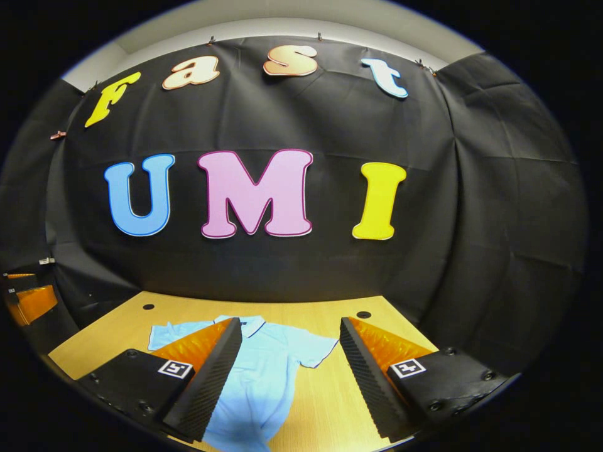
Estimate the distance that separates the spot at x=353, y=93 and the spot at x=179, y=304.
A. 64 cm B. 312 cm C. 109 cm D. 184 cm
C. 109 cm
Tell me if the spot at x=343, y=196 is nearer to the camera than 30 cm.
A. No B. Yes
A. No
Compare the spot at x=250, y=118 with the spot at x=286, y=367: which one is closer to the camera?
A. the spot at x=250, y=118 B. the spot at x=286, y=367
B. the spot at x=286, y=367
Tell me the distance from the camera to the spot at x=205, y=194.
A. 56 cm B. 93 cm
A. 56 cm
